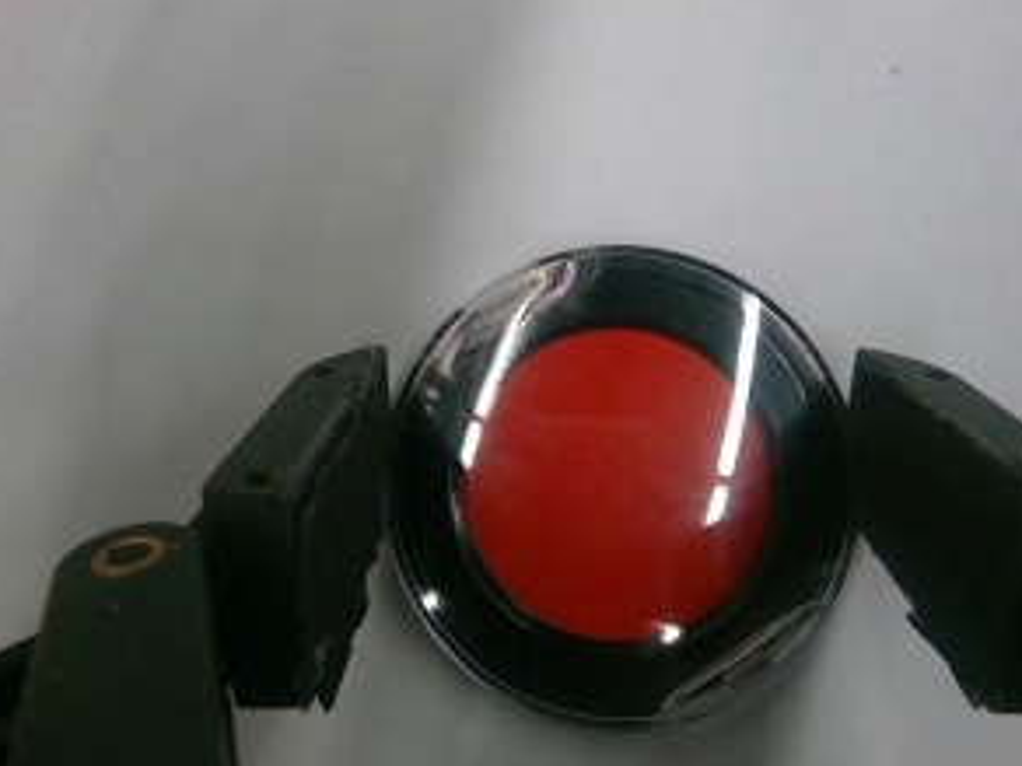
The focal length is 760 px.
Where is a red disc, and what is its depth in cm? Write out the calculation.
Position in the image: (617, 459)
Edge pixels: (616, 330), (616, 638)
Size in pixels = 638 − 330 = 308 px
Actual size ≈ 3.5 cm
Distance = focal length × actual size ÷ size in pixels = 760 × 3.5 ÷ 308 = 8.6 cm
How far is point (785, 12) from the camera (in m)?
0.12
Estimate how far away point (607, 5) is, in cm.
12.3
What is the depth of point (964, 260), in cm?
11.6
